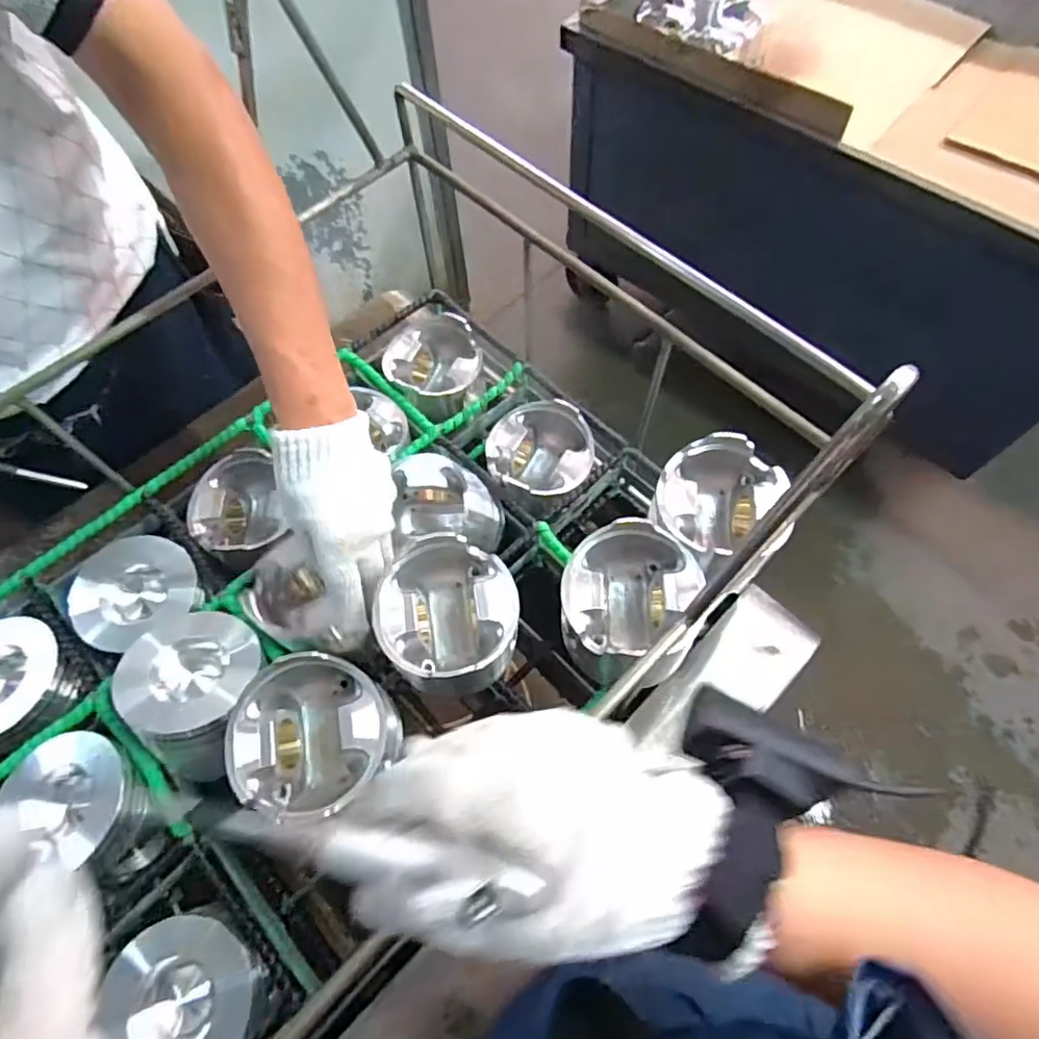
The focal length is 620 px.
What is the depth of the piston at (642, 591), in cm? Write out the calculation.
Edge pixels: (643, 518), (644, 687)
Actual span ≈ 14.1 cm
Span in the image = √((644 - 643)² + (687 - 518)²) = 169 px
Depth = focal length × actual span / span in the image = 620 × 14.1 / 169 = 51.7 cm
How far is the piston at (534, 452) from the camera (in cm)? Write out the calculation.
Edge pixels: (492, 479), (583, 416)
Actual span ≈ 11.9 cm
Span in the image = √((583 - 492)² + (479 - 416)²) = 111 px
Depth = focal length × actual span / span in the image = 620 × 11.9 / 111 = 66.5 cm
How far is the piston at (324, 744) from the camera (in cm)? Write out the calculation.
Edge pixels: (224, 737), (404, 737)
Actual span ≈ 13.5 cm
Span in the image = 404 - 224 = 180 px
Depth = focal length × actual span / span in the image = 620 × 13.5 / 180 = 46.5 cm
